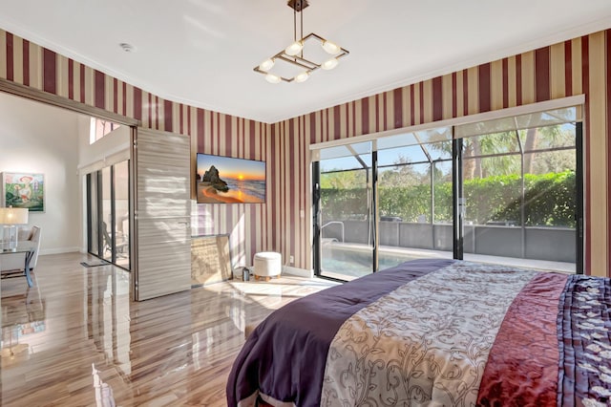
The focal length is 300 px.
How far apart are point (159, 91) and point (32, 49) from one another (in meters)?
1.41

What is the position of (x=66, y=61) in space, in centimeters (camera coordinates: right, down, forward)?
(-248, -147, 311)

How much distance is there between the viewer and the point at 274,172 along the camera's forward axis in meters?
5.61

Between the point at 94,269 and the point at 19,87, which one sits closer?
the point at 19,87

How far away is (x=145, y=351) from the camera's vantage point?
2.59 m

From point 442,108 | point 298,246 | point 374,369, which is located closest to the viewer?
point 374,369

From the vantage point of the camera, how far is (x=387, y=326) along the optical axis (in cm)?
121

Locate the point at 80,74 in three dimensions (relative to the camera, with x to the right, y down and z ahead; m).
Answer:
(-2.44, -1.39, 3.25)

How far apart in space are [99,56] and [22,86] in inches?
30.0

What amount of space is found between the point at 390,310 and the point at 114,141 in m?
6.68

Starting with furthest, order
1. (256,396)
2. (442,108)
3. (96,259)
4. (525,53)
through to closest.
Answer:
(96,259) → (442,108) → (525,53) → (256,396)

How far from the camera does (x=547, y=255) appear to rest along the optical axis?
3.09 m

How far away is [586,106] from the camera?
277 cm

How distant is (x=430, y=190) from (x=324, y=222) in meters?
1.80

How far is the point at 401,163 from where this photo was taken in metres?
4.13

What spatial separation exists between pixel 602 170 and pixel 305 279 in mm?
3843

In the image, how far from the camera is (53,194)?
763 centimetres

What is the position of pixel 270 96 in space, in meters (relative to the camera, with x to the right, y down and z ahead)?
(-0.51, -1.57, 4.38)

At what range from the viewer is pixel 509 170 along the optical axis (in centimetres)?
327

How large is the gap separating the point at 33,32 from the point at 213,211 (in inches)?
115

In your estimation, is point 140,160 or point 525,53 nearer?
point 525,53

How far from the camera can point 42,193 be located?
7.42 meters

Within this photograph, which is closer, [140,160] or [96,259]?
[140,160]
